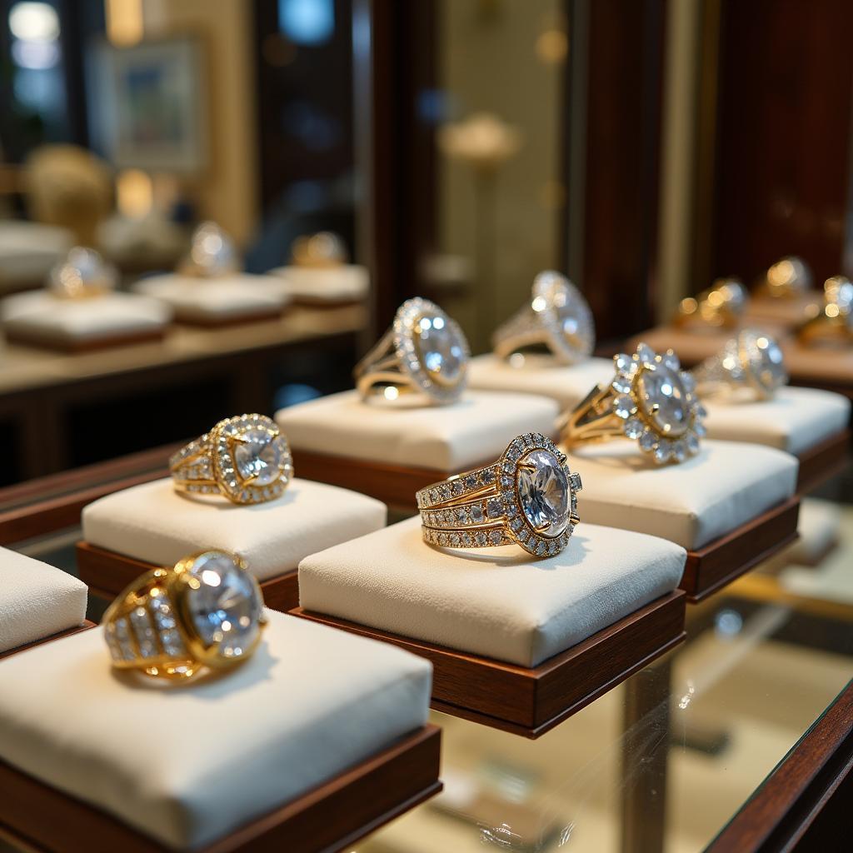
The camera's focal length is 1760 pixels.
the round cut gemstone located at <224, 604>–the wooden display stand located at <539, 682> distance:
5.4 cm.
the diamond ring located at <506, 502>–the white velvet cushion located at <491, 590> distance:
1.8 cm.
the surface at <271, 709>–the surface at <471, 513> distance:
6.6 cm.
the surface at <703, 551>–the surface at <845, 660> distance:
3.7 cm.
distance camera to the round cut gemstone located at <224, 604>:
24.4 cm.
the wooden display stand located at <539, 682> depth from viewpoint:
27.0 cm.
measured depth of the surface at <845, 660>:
30.8 cm.
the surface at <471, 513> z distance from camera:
29.4 cm.
